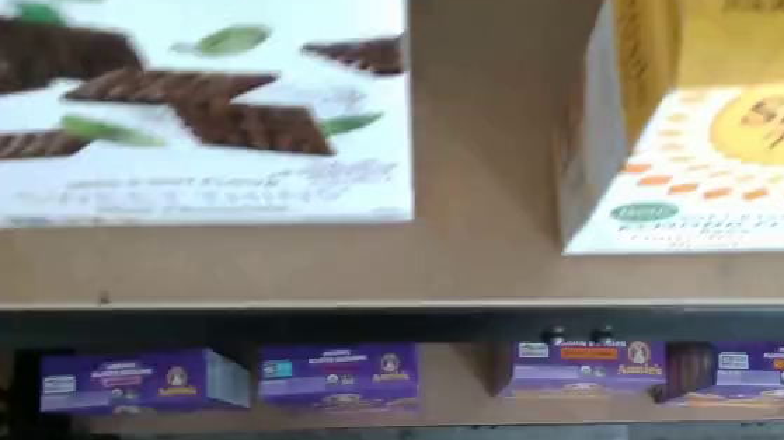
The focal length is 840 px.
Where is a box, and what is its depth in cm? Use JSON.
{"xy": [173, 379], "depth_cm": 72.9}
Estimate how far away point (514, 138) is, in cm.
30.9
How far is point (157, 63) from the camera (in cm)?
18.0
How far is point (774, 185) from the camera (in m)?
0.227
